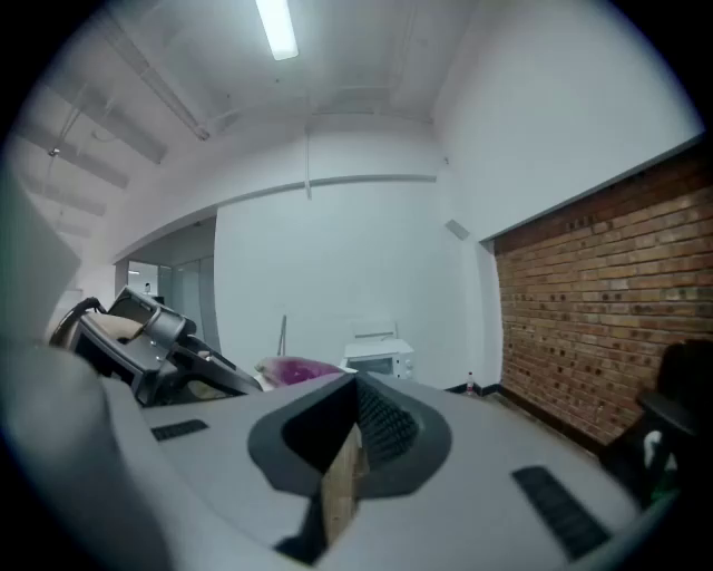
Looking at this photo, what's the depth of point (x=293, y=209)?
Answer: It's 137.5 cm away.
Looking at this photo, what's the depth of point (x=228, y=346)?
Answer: It's 131.0 cm away.
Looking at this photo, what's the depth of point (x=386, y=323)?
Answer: It's 130.7 cm away.
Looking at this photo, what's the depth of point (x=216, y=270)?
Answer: It's 134.1 cm away.
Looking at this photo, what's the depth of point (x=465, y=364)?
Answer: It's 134.0 cm away.
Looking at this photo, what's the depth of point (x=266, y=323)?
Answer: It's 132.7 cm away.
